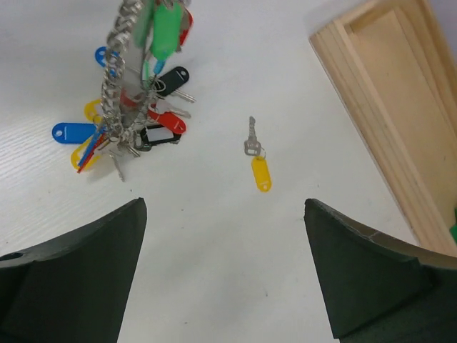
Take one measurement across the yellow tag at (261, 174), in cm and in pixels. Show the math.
Physical size ~ 4.8 cm
Edge pixels: (257, 156), (266, 191)
Size in the image = sqrt((266 - 257)**2 + (191 - 156)**2) = 36 px
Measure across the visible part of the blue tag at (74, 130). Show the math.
Physical size ~ 2.1 cm
Edge pixels: (74, 123), (74, 143)
Size in the image = 143 - 123 = 20 px
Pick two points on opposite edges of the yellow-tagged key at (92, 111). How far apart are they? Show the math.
Physical size ~ 2.5 cm
Edge pixels: (91, 101), (95, 124)
Size in the image = sqrt((95 - 91)**2 + (124 - 101)**2) = 23 px
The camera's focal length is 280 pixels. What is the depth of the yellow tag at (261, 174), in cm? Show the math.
Depth = focal length * physical size / size in the image = 280 * 4.8 / 36 = 37.3 cm
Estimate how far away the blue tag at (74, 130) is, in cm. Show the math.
Depth = focal length * physical size / size in the image = 280 * 2.1 / 20 = 29.4 cm
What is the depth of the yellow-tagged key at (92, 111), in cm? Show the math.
Depth = focal length * physical size / size in the image = 280 * 2.5 / 23 = 30.4 cm
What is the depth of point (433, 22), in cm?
48.1
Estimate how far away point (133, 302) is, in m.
0.294
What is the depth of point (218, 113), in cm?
35.3
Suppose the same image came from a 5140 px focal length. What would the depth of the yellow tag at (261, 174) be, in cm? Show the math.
Depth = focal length * physical size / size in the image = 5140 * 4.8 / 36 = 685.3 cm
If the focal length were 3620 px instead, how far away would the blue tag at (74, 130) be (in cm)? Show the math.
Depth = focal length * physical size / size in the image = 3620 * 2.1 / 20 = 380.1 cm
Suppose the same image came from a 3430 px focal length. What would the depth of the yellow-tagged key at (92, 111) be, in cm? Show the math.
Depth = focal length * physical size / size in the image = 3430 * 2.5 / 23 = 372.8 cm
